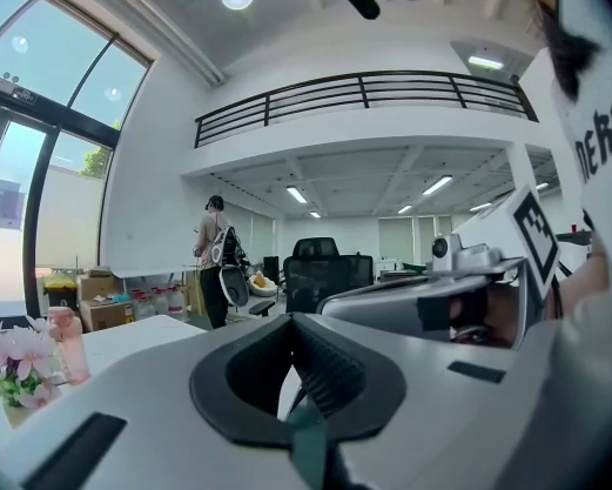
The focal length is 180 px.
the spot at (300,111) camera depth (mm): 2113
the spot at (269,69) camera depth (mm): 2317
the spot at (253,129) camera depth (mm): 2321
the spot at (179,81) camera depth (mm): 1966
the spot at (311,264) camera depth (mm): 1281
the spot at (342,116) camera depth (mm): 1817
